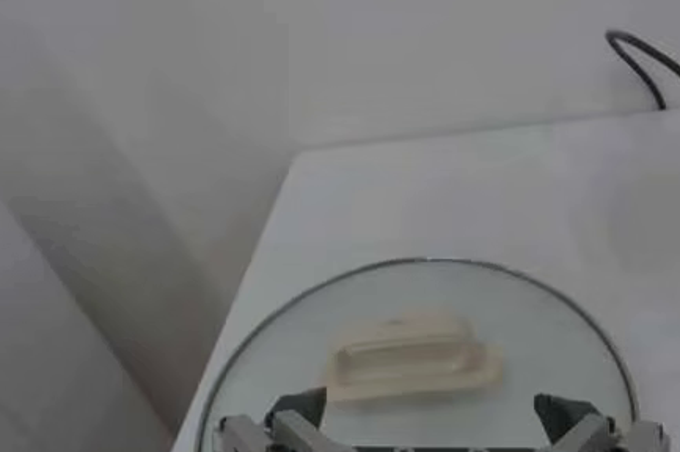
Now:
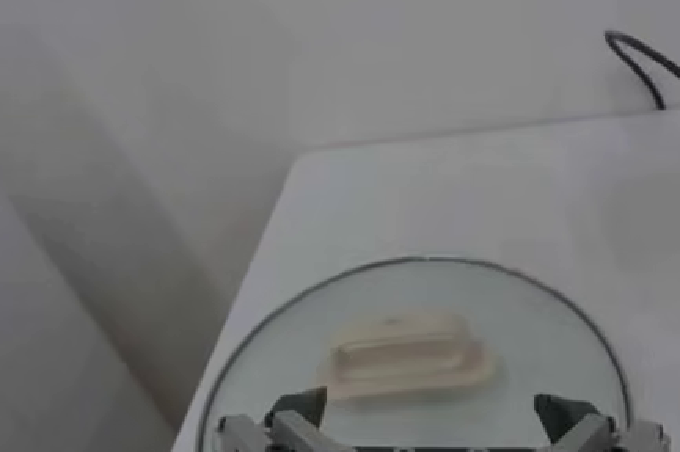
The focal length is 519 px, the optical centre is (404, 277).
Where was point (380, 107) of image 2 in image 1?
[381, 107]
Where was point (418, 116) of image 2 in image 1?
[418, 116]
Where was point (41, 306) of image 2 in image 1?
[38, 307]
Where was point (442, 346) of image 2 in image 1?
[445, 347]
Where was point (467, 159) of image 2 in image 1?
[468, 159]
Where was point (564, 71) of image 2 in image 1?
[565, 71]
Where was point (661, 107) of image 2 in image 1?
[662, 107]
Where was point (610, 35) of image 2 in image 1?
[612, 34]
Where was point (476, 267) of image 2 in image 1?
[478, 268]
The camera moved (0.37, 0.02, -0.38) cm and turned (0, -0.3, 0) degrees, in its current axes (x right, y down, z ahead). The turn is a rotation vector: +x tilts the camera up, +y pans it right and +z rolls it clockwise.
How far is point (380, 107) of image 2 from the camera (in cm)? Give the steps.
Match in image 1: (381, 107)
Lens distortion: small
Without the rotation = (381, 107) rotated by (0, 0.3, 0) degrees = (384, 107)
Shift in x = 384 - 380 = 4 px, too small to triangulate
Depth ≈ 63.6 cm
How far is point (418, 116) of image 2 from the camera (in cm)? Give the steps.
Match in image 1: (418, 116)
Lens distortion: small
Without the rotation = (418, 116) rotated by (0, 0.3, 0) degrees = (421, 116)
Shift in x = 421 - 418 = 3 px, too small to triangulate
Depth ≈ 64.3 cm
